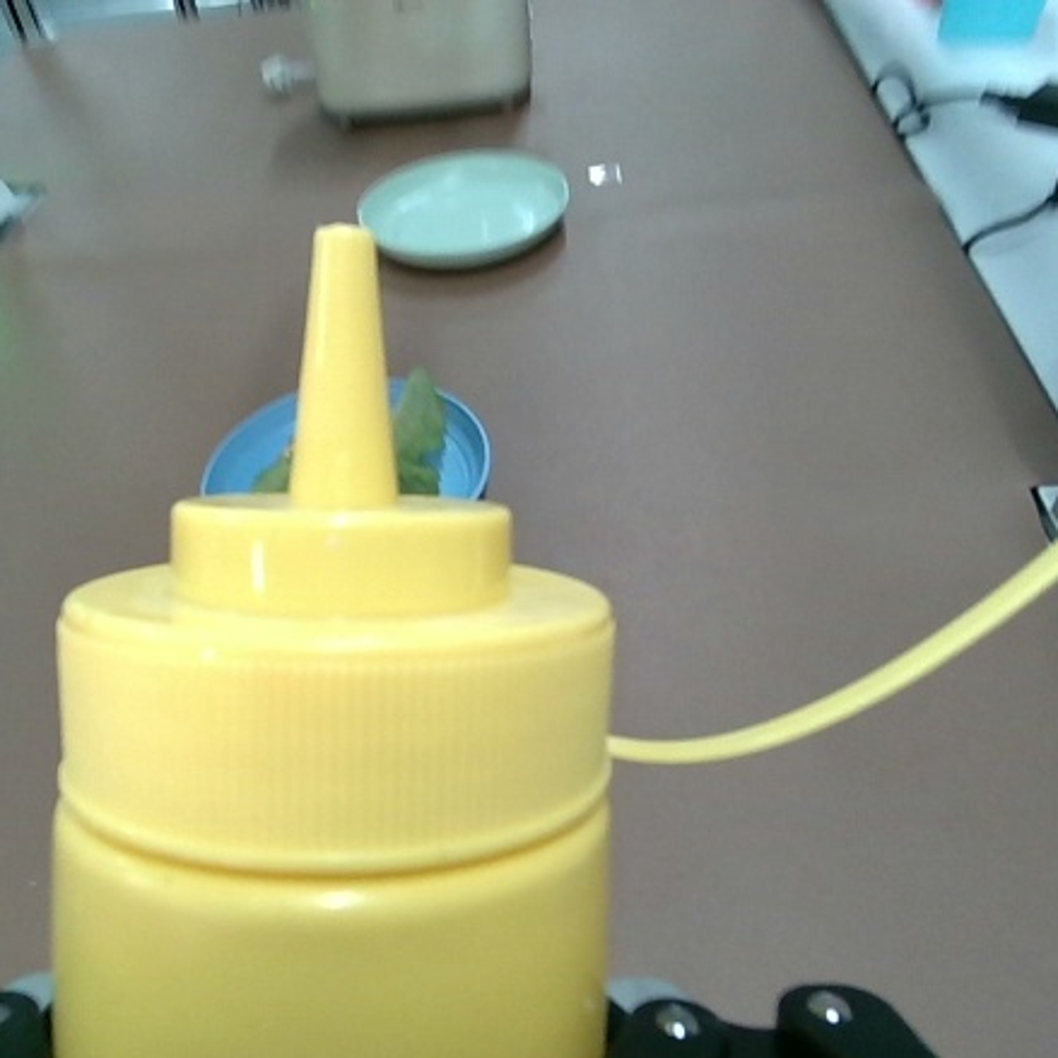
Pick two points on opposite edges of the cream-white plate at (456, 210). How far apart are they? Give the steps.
Real size ≈ 19.3 cm
Edges: (361, 222), (566, 197)
Apparent size = √((566 - 361)² + (222 - 197)²) = 207 px
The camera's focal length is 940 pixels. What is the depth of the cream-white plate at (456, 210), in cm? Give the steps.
Distance from the camera = focal length × real size / apparent size = 940 × 19.3 / 207 = 87.6 cm
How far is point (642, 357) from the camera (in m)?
0.72
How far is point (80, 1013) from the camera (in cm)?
9.0
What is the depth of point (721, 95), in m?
1.03
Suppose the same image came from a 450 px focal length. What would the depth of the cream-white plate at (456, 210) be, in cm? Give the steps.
Distance from the camera = focal length × real size / apparent size = 450 × 19.3 / 207 = 42.0 cm
